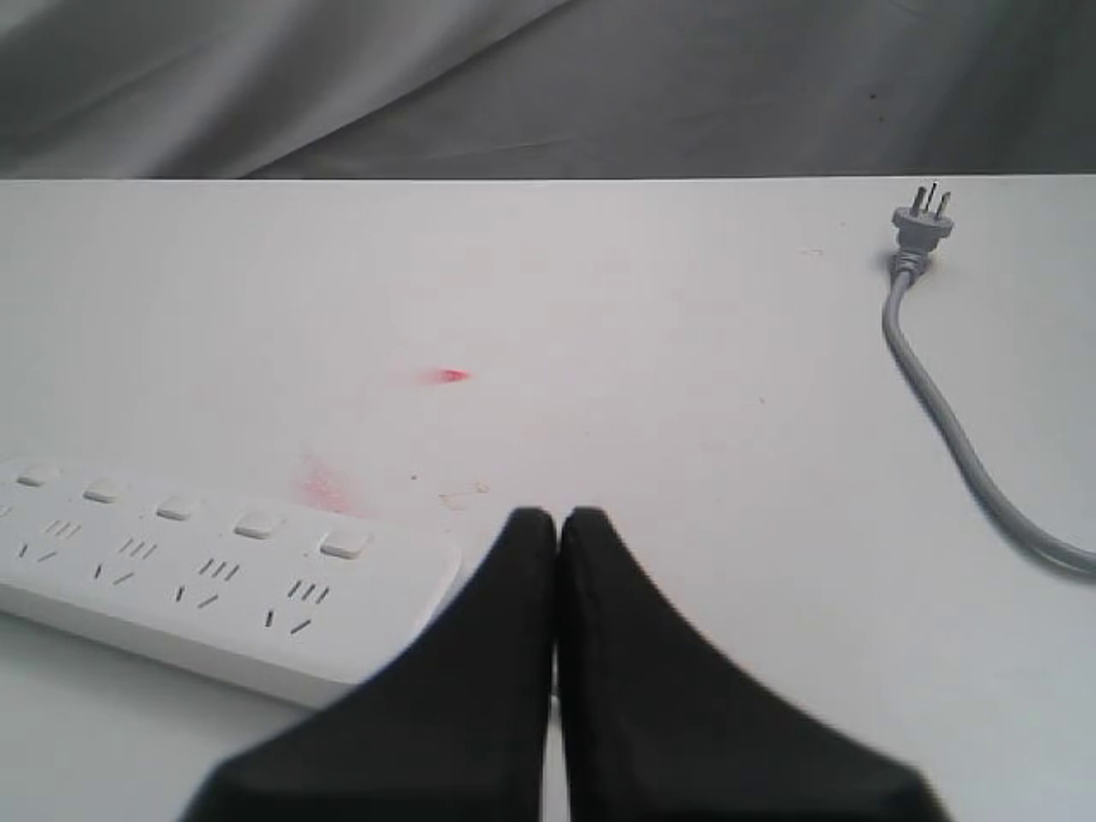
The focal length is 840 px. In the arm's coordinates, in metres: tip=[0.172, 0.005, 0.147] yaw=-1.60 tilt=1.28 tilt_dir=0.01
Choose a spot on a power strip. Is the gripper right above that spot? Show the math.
Power strip: pixel (208, 574)
Where the gripper would land: below the picture
Error right in the picture ≈ -0.148 m
Error up in the picture ≈ 0.141 m
Picture right, in the arm's axes = (cos(yaw), sin(yaw)) = (cos(-1.60), sin(-1.60)) = (-0.029, -1.000)
Picture up, in the arm's axes = (-sin(yaw), cos(yaw)) = (1.000, -0.029)
Move = error right × picture right + error up × picture up = -0.148 × (-0.029, -1.000) + 0.141 × (1.000, -0.029) = (0.145, 0.144) m
Goal = tip + move = (0.172, 0.005) + (0.145, 0.144) = (0.317, 0.149) m
Distance to move = √(0.145² + 0.144²) = 0.204 m
Lined up (within 0.02 m)? 0.204 ≥ 0.02, so no
